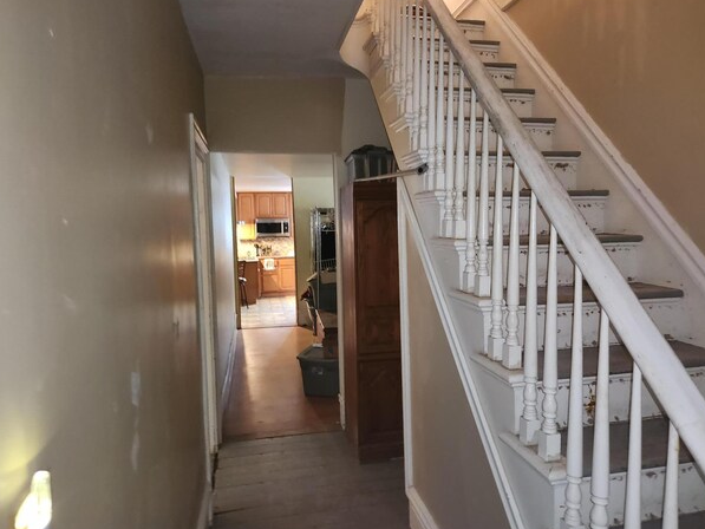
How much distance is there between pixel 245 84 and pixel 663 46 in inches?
103

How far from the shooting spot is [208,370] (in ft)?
11.1

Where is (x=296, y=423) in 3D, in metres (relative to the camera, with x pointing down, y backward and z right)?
(1.31, -4.05, -0.46)

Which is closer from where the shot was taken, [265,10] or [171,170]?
[171,170]

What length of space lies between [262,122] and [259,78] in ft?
1.02

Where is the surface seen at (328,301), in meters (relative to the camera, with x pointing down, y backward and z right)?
(0.49, -6.50, -0.31)

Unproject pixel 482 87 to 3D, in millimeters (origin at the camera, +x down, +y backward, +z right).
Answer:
(-602, -1644, 443)

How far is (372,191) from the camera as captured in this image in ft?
10.8

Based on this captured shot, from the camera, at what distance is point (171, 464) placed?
1765mm

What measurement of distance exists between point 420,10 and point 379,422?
261 centimetres

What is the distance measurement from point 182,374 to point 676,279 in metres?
2.11

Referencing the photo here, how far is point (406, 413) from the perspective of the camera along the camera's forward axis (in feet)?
8.90

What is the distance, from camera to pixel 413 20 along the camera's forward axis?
262 cm

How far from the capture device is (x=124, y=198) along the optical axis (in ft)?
4.03

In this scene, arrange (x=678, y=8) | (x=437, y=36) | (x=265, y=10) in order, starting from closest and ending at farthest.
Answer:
(x=678, y=8)
(x=265, y=10)
(x=437, y=36)

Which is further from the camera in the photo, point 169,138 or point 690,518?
point 169,138

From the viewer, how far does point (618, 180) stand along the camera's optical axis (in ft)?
7.49

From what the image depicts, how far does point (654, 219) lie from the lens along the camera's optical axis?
210cm

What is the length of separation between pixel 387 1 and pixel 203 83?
1472 mm

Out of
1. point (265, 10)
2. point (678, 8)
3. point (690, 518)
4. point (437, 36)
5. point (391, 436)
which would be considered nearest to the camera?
point (690, 518)

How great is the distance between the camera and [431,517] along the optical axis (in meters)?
2.40

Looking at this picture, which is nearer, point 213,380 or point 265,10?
point 265,10

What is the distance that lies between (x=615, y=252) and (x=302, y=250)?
19.8 feet
